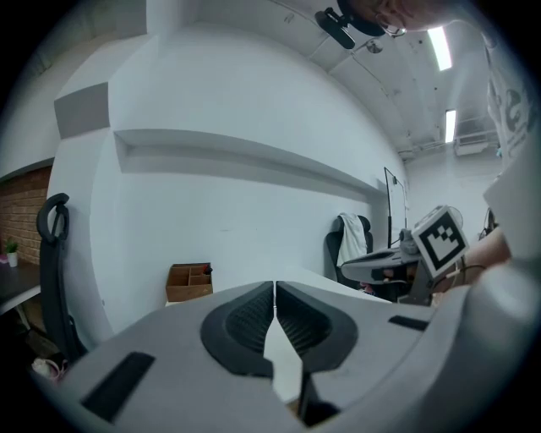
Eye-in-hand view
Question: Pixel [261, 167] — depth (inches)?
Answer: 31.3 inches

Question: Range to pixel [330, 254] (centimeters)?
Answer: 99.1 centimeters

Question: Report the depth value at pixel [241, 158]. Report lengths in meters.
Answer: 0.732 meters

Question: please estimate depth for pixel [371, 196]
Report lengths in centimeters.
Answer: 157.5 centimeters

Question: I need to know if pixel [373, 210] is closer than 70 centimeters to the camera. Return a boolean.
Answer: false

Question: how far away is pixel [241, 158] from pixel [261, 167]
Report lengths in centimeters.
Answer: 14.0 centimeters

